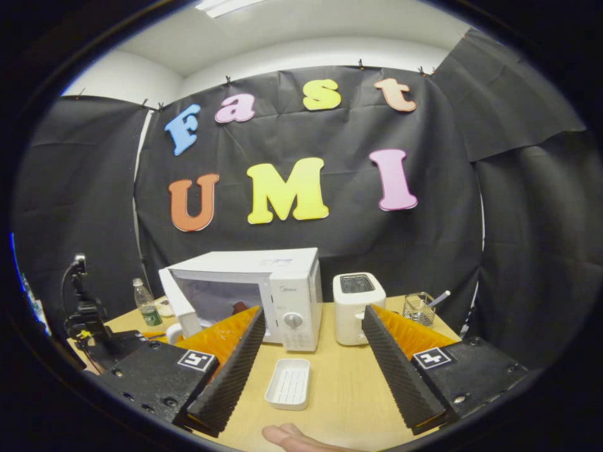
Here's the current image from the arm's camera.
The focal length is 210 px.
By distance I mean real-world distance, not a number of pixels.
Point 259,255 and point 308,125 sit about 28.9 inches from each other.
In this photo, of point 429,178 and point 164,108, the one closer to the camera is point 429,178.
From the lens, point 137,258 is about 36.4 inches away.
